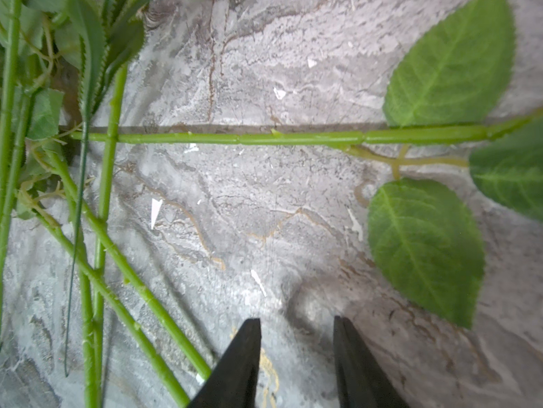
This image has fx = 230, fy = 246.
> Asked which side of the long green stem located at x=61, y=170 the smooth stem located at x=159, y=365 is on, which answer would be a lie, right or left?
Left.
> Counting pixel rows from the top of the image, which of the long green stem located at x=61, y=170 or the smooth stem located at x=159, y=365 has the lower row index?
The long green stem.
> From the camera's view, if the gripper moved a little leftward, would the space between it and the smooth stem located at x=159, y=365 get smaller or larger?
Smaller.
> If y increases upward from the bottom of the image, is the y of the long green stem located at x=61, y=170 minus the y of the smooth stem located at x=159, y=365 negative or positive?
Positive.
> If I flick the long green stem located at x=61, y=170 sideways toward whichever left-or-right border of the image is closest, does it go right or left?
Left.
